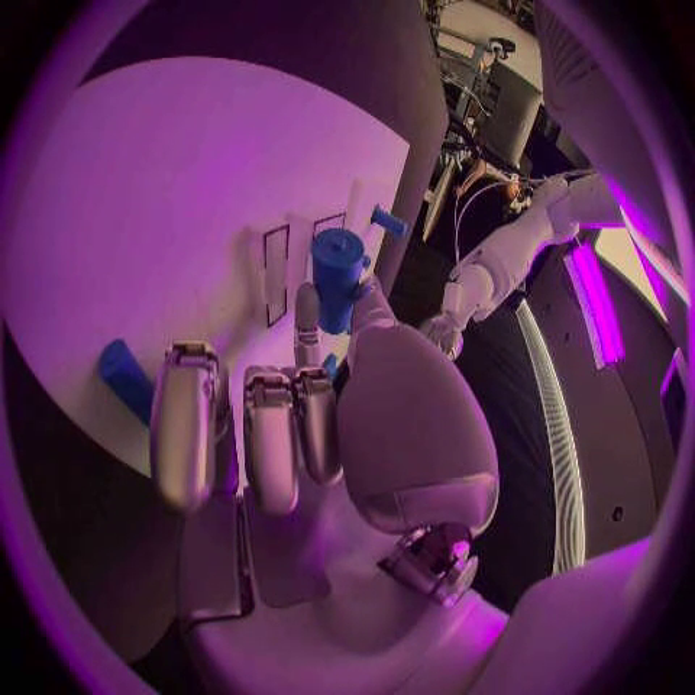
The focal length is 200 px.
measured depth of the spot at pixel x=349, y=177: 15 centimeters
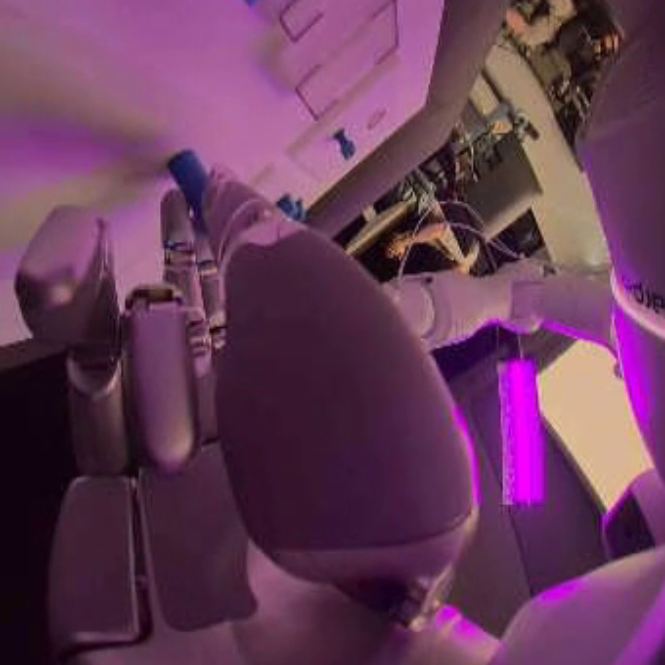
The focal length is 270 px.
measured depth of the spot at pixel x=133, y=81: 6 centimeters
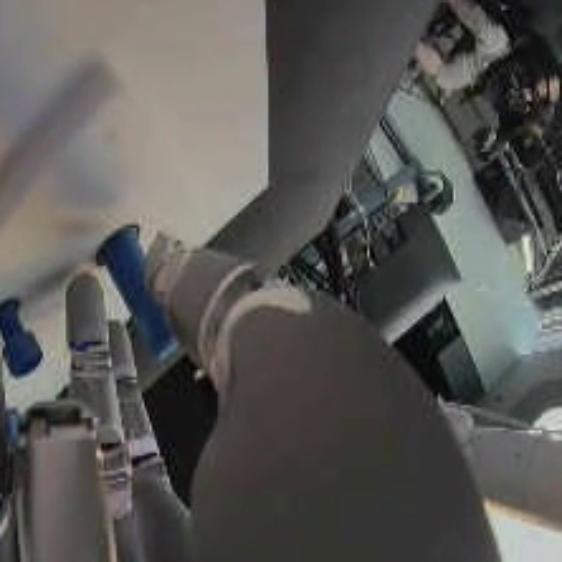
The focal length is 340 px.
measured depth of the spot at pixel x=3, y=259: 8 centimeters
